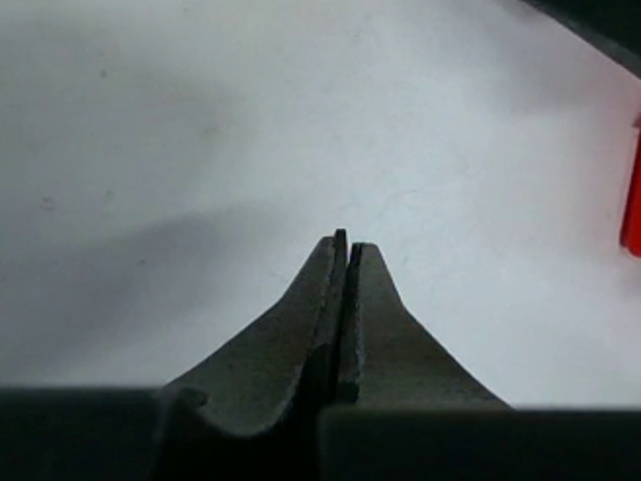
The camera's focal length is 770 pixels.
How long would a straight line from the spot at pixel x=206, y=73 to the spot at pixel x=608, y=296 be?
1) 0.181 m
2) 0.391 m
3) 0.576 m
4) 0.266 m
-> 4
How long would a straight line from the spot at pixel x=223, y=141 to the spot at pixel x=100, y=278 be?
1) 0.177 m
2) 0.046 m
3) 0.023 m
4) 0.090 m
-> 2
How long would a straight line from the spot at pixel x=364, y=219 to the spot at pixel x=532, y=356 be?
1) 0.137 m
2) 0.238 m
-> 1
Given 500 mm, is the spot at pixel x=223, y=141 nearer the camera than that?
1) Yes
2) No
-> 1
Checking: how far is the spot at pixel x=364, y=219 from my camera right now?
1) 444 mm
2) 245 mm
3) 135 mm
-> 2
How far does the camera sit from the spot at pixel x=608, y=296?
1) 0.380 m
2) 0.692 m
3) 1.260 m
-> 1
